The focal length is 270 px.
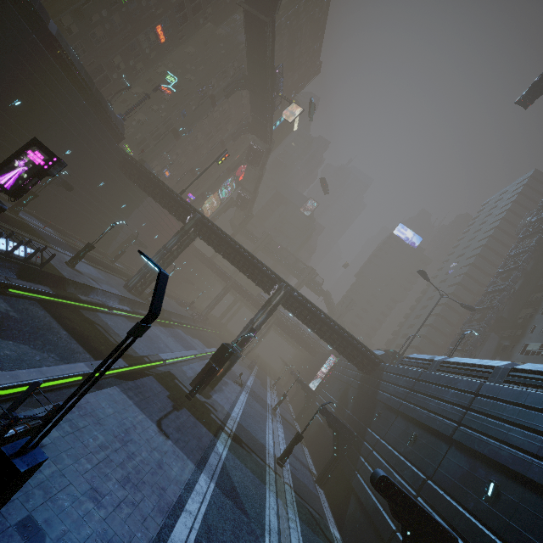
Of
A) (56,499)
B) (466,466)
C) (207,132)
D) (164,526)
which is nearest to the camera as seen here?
(56,499)

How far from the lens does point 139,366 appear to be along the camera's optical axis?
60.1 feet

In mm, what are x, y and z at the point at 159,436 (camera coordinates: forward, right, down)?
(11500, -4726, 6990)

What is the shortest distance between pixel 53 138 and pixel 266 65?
3264cm

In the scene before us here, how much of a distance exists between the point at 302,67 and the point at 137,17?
5269cm

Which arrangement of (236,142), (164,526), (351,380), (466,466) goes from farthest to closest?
1. (236,142)
2. (351,380)
3. (466,466)
4. (164,526)

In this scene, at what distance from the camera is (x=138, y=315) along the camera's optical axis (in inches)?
1138

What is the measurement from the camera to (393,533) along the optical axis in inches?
525

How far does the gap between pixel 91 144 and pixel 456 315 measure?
71.1 meters

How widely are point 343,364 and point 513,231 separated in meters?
57.9

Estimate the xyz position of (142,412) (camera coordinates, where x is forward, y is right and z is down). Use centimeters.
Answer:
(1209, -572, 629)

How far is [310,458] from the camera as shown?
27.3 m

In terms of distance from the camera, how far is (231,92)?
48375 mm

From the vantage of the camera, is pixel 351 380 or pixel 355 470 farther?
pixel 351 380

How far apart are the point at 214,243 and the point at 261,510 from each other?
24.8 m

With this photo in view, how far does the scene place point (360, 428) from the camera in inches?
904

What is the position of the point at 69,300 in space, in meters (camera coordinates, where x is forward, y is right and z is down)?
(18.78, -14.00, 2.02)

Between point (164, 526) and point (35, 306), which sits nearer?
point (164, 526)

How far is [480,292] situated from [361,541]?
206 feet

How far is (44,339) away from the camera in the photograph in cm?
1342

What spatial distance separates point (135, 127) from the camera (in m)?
47.1

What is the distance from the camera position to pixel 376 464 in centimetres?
1792

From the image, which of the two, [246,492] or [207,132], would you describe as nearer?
[246,492]
